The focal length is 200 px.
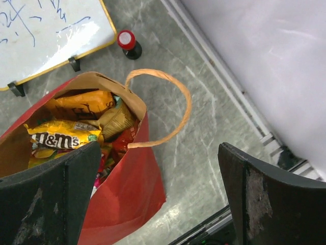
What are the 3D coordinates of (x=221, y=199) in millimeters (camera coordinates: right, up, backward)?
(124, -176, -450)

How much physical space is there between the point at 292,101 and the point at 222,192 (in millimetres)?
242

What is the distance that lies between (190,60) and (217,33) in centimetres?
7.9

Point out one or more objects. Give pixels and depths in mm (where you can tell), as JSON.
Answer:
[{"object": "red-capped marker", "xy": [128, 42], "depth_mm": 382}, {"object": "cord handle", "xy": [173, 102]}]

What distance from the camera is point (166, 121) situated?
1.491 feet

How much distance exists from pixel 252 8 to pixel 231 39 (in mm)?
105

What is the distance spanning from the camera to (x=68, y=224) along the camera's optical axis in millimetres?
98

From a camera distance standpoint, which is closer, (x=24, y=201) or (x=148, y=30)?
(x=24, y=201)

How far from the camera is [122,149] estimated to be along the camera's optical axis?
35.9 cm

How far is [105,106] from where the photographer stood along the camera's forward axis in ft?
1.124

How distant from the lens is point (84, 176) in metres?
0.119

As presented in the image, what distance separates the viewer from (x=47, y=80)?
0.468m

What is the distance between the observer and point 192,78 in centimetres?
45.0

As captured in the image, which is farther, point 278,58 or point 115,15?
point 115,15

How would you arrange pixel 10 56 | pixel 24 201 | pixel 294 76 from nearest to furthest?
pixel 24 201 < pixel 294 76 < pixel 10 56

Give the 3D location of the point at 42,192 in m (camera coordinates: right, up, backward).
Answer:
(-0.049, -0.028, -0.079)

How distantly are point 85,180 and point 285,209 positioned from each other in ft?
0.338

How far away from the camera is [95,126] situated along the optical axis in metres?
0.323
